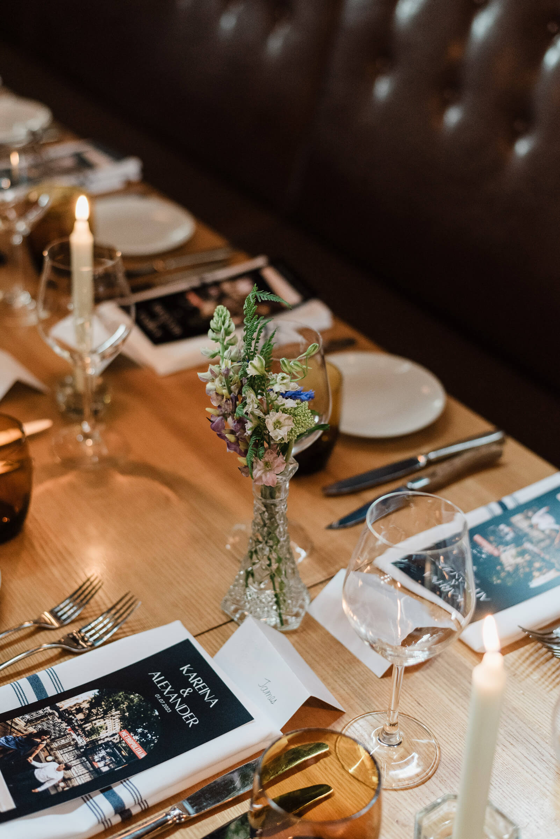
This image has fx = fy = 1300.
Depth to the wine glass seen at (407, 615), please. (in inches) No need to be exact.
The depth is 34 in.
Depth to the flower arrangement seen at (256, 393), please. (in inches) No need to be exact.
The depth is 34 in.
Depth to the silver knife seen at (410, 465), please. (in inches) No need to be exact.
The depth is 45 in.
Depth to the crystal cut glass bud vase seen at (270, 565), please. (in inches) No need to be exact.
The depth is 38 in.
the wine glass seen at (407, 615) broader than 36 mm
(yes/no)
yes
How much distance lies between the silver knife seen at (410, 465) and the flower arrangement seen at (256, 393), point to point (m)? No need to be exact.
I get 0.30 m.
